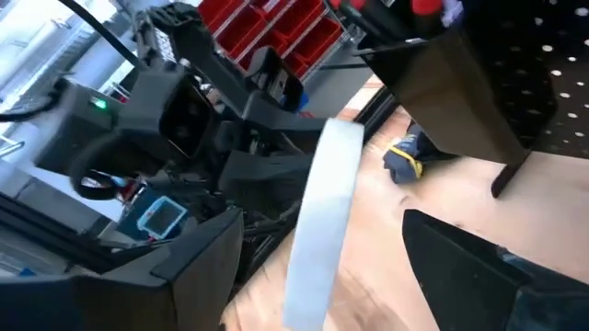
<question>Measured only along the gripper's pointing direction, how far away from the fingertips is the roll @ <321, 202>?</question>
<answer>Approx. 1.2 centimeters.</answer>
